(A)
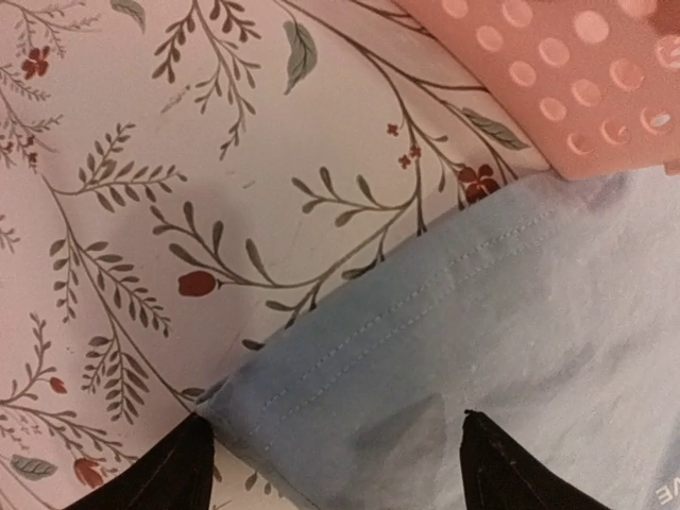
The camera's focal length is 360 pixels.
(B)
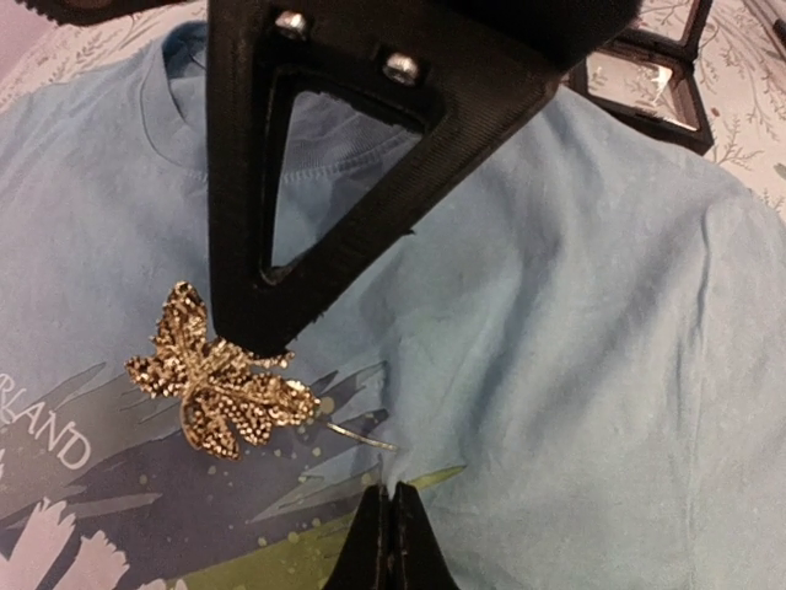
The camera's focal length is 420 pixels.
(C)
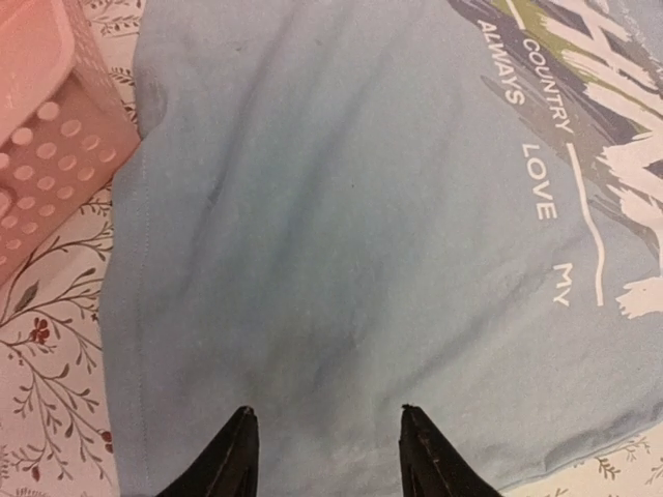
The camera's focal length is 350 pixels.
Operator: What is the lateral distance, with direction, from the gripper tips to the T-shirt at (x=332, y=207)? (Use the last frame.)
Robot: 0.1 centimeters right
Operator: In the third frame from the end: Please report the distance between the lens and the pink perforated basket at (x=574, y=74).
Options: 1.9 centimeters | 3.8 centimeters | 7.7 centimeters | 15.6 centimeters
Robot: 7.7 centimeters
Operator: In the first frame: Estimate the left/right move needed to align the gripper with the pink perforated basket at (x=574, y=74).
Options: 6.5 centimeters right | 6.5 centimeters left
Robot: 6.5 centimeters right
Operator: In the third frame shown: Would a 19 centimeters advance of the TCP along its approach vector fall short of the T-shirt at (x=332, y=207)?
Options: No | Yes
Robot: No
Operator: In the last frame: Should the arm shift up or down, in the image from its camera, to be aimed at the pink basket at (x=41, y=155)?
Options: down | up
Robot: up
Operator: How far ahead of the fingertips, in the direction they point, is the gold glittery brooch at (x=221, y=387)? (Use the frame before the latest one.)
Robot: 0.8 centimeters
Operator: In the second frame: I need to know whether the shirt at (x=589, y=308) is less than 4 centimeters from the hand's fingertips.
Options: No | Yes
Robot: No
